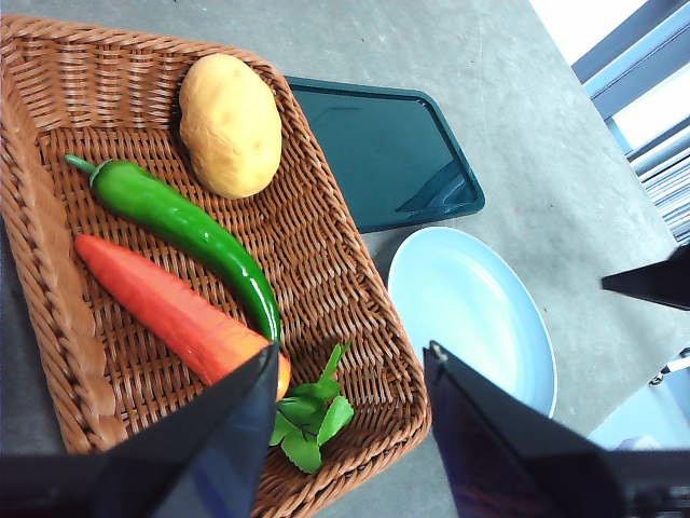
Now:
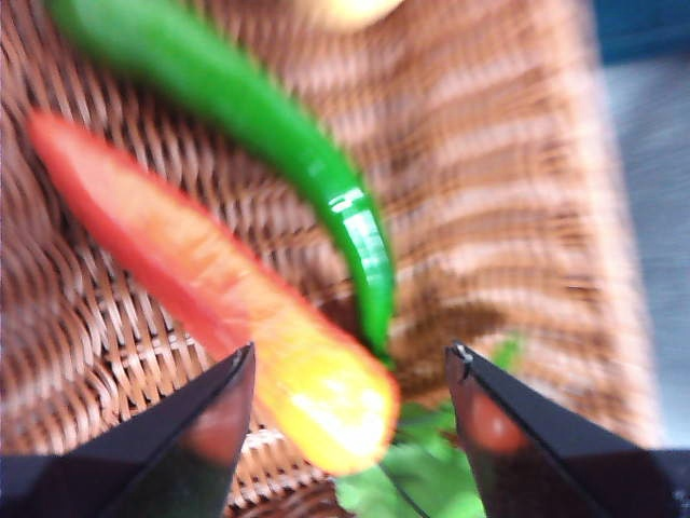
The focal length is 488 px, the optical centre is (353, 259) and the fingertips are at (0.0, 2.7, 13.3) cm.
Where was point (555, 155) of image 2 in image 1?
[348, 245]
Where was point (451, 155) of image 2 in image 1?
[295, 262]
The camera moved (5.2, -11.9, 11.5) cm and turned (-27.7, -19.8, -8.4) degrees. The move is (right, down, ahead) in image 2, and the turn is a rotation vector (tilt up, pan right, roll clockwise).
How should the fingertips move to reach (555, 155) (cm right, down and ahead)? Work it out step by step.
Match in image 1: (348, 245)
Lens distortion: small
With the camera's turn undone = (348, 245) rotated by (27.7, 19.8, 8.4) degrees = (562, -13)
Shift in y = -13 - 155 = -168 px
Pixels from centre = -13 - 259 = -272 px
Depth = (focal length · move down - pixels from centre · move ahead) / shift = (488 · (-11.9) - (-272) · 11.5) / (-168) = (-5807.2 - (-3128)) / (-168) = -2679.2 / (-168) = 15.9 cm
Right of the camera = (x - centre x) · depth / focal length = (555 - 353) · 15.9 / 488 = 6.6 cm
Down from the camera = (y - centre y) · depth / focal length = (155 - 259) · 15.9 / 488 = -3.4 cm
Offset = (right, down, depth) - fingertips = (6.6, -3.4, 15.9) - (0.0, 2.7, 13.3) = (6.6, -6.1, 2.6) cm
Would closing now pinch that exact spot? no
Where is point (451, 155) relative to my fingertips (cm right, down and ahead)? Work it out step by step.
Match in image 1: (295, 262)
Lens distortion: small
With the camera's turn undone = (295, 262) rotated by (27.7, 19.8, 8.4) degrees = (493, 6)
Shift in y = 6 - 155 = -149 px
Pixels from centre = 6 - 259 = -253 px
Depth = (focal length · move down - pixels from centre · move ahead) / shift = (488 · (-11.9) - (-253) · 11.5) / (-149) = (-5807.2 - (-2909.5)) / (-149) = -2897.7 / (-149) = 19.4 cm
Right of the camera = (x - centre x) · depth / focal length = (451 - 353) · 19.4 / 488 = 3.9 cm
Down from the camera = (y - centre y) · depth / focal length = (155 - 259) · 19.4 / 488 = -4.1 cm
Offset = (right, down, depth) - fingertips = (3.9, -4.1, 19.4) - (0.0, 2.7, 13.3) = (3.9, -6.8, 6.1) cm
Would closing now pinch that exact spot? no
